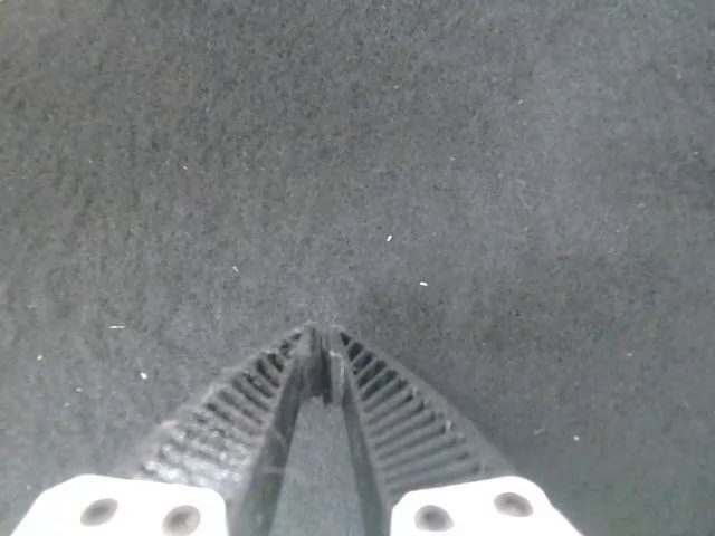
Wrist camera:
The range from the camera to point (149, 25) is 16 cm.
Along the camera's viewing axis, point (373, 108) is 16 cm out.
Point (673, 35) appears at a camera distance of 16 cm.
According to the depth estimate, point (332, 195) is 15 cm from the camera.
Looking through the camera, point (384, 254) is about 15 cm away.
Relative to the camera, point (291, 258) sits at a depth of 15 cm.
